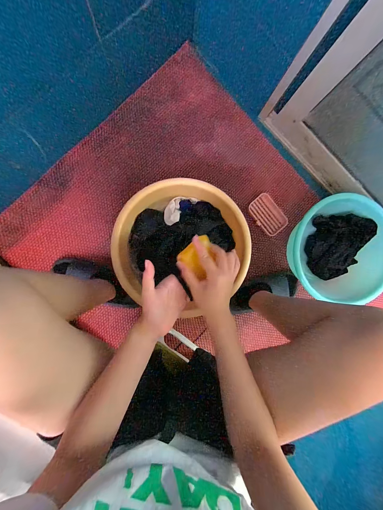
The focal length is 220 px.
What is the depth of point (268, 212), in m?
0.720
